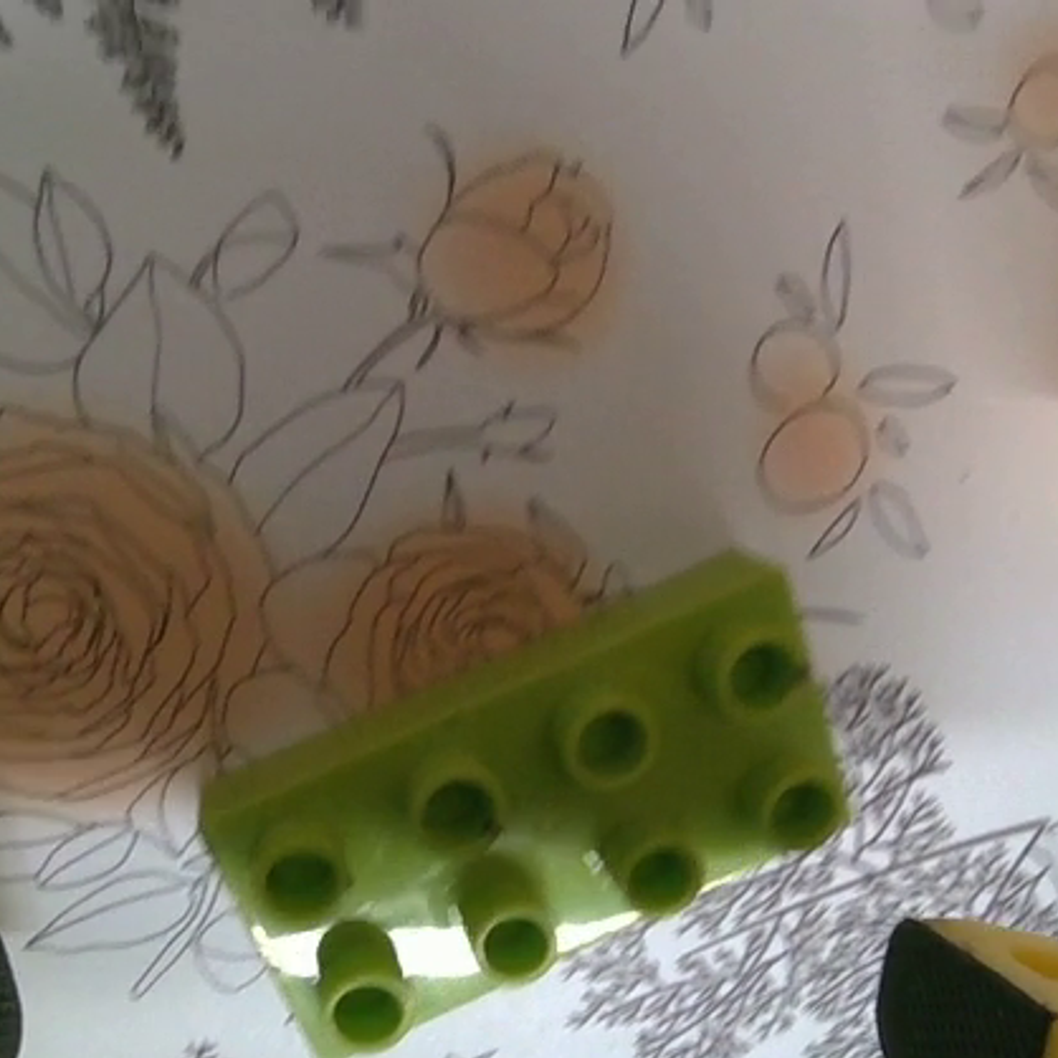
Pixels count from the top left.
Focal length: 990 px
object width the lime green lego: 3.1 centimeters
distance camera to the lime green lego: 9.7 centimeters
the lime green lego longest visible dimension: 6.1 centimeters
